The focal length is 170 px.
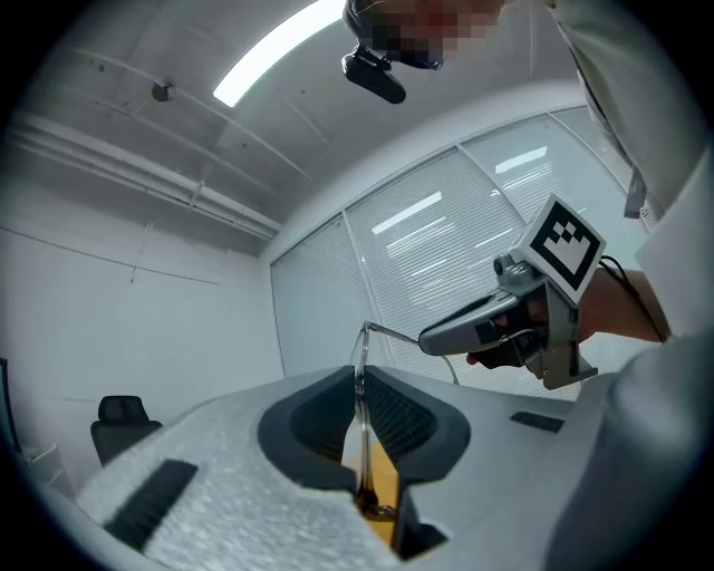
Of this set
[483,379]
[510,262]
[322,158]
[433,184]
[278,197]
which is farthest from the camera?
[278,197]

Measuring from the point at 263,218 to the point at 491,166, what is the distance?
2.154m

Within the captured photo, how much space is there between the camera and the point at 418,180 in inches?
44.67

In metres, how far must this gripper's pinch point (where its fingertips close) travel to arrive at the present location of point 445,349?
0.099

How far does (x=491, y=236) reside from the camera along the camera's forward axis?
2.746 ft

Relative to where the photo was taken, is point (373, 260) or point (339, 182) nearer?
point (373, 260)

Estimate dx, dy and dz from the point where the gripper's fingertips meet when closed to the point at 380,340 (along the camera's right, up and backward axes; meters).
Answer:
(0.145, -0.316, -0.950)

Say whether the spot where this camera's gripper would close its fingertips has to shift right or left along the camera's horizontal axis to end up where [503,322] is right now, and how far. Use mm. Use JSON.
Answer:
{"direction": "right", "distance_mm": 118}

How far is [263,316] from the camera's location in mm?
1732

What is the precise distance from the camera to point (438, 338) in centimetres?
16.2

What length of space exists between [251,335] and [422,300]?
1677mm

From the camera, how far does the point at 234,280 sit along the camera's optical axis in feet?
5.427

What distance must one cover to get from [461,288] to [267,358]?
6.115ft

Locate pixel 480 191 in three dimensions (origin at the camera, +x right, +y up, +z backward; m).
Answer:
(0.824, 0.627, -0.897)

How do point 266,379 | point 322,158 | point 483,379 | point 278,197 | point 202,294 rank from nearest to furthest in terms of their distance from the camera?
point 483,379 < point 202,294 < point 266,379 < point 322,158 < point 278,197

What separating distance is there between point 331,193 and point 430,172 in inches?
37.03

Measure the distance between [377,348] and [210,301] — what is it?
1.614 m

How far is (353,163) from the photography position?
1.516 meters

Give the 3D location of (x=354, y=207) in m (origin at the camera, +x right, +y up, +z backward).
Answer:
(-0.029, 0.668, -1.392)

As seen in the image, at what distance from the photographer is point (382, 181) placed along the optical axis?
127.7 cm

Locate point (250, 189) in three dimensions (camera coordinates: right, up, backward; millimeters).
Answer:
(-1574, 1405, -2034)

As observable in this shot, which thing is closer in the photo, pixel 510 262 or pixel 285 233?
pixel 510 262

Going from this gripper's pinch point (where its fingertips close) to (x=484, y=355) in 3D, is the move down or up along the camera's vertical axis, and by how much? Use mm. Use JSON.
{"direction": "down", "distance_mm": 32}

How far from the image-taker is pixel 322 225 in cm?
152.5

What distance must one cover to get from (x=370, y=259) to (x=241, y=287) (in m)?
1.513

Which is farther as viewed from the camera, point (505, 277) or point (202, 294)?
point (202, 294)

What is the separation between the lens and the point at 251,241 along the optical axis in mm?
2064
